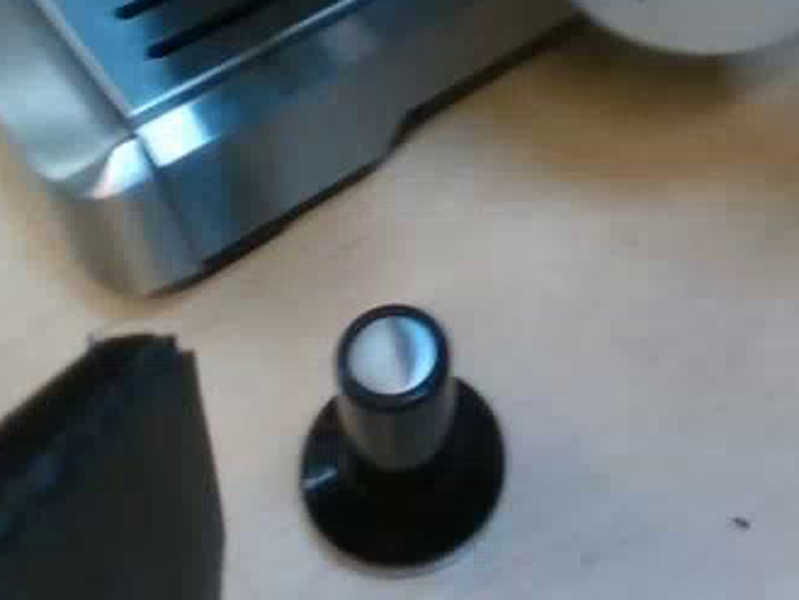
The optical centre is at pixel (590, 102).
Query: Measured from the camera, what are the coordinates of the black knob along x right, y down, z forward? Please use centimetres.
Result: -4.0, 7.0, 31.3
